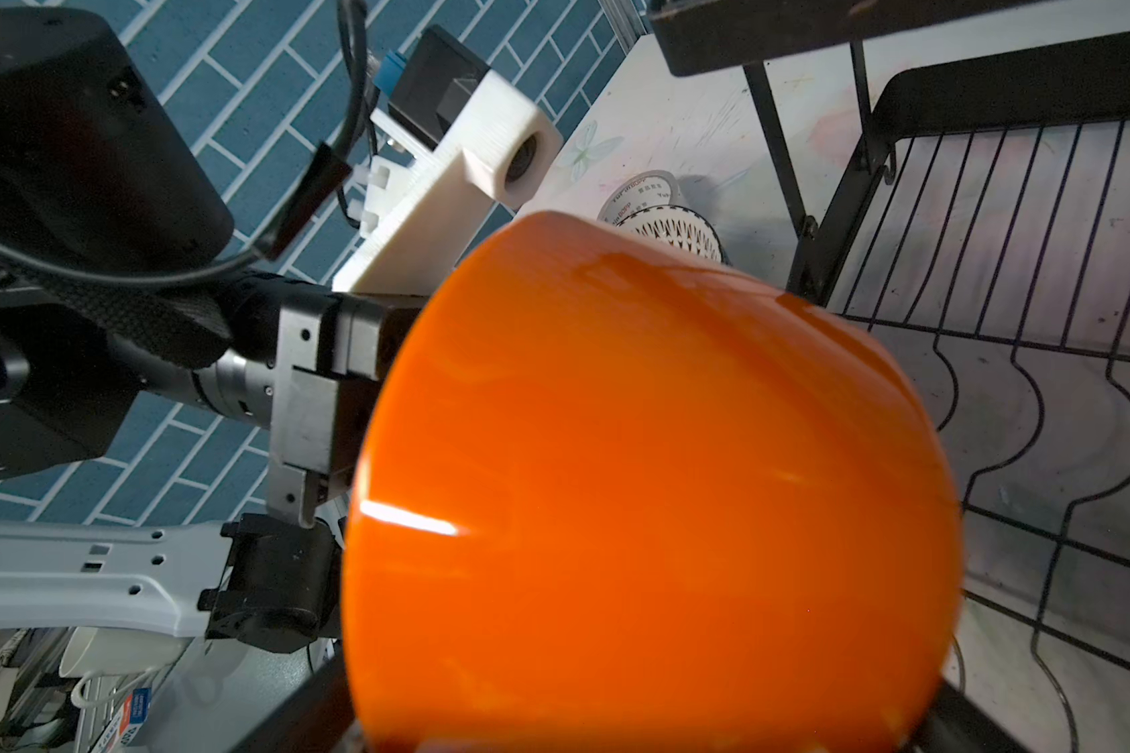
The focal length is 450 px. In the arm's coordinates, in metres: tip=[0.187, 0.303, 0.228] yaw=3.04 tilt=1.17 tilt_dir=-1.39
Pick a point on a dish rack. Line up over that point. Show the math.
Dish rack: at (1036, 164)
Where the gripper would land: (824, 679)
Error right in the image ≈ 0.204 m
Error up in the image ≈ 0.260 m
Image right, in the arm's axes = (cos(yaw), sin(yaw)) = (cos(3.04), sin(3.04)) = (-0.995, 0.101)
Image up, in the arm's axes = (-sin(yaw), cos(yaw)) = (-0.101, -0.995)
Move = error right × image right + error up × image up = 0.204 × (-0.995, 0.101) + 0.260 × (-0.101, -0.995) = (-0.229, -0.238) m
New position = tip + move = (0.187, 0.303) + (-0.229, -0.238) = (-0.042, 0.065) m
Distance to move = √((-0.229)² + (-0.238)²) = 0.330 m
Lined up already (within 0.02 m)? 0.330 ≥ 0.02, so no
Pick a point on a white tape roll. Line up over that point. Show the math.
White tape roll: at (651, 190)
Where the gripper would land: (824, 679)
Error right in the image ≈ -0.054 m
Error up in the image ≈ 0.397 m
Image right, in the arm's axes = (cos(yaw), sin(yaw)) = (cos(3.04), sin(3.04)) = (-0.995, 0.101)
Image up, in the arm's axes = (-sin(yaw), cos(yaw)) = (-0.101, -0.995)
Move = error right × image right + error up × image up = -0.054 × (-0.995, 0.101) + 0.397 × (-0.101, -0.995) = (0.014, -0.400) m
New position = tip + move = (0.187, 0.303) + (0.014, -0.400) = (0.201, -0.097) m
Distance to move = √(0.014² + (-0.400)²) = 0.400 m
Lined up already (within 0.02 m)? 0.400 ≥ 0.02, so no
